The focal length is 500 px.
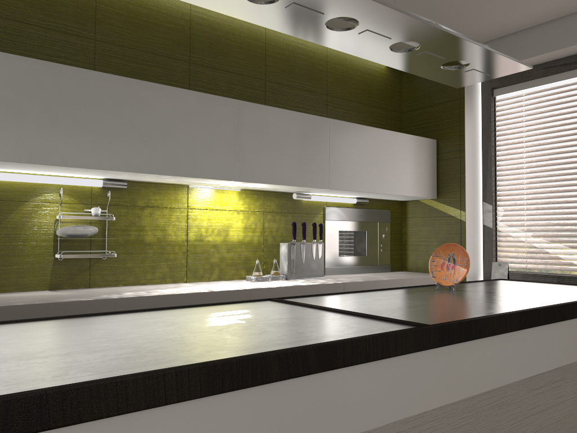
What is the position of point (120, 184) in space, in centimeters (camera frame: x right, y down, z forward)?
(-85, -16, 253)

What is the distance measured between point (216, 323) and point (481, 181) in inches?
114

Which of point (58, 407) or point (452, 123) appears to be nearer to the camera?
point (58, 407)

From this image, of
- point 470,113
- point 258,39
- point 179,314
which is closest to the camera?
point 179,314

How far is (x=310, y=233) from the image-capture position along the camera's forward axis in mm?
3335

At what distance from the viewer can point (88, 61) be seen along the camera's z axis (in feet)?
8.16

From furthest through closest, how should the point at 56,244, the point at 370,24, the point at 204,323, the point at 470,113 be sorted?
1. the point at 470,113
2. the point at 56,244
3. the point at 370,24
4. the point at 204,323

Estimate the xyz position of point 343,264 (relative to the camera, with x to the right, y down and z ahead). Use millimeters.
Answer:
(384, 337, 3496)

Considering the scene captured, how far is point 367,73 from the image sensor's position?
372 cm

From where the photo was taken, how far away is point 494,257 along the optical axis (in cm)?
347

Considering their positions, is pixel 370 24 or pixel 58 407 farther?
pixel 370 24

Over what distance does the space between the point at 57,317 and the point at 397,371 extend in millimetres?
857

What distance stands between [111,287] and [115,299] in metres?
0.45

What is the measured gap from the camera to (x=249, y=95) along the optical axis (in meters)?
3.07

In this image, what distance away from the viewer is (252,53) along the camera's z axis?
10.2 ft

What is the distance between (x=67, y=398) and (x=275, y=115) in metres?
2.25

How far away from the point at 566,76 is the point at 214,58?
7.17 feet

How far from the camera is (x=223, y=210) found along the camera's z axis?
2.94m

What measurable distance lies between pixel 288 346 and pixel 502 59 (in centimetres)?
139

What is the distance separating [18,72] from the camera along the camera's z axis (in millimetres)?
1997

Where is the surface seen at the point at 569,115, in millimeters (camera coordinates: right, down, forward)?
(6570, -2361, 11664)

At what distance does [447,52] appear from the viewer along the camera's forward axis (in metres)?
1.73

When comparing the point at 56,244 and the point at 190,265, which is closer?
the point at 56,244
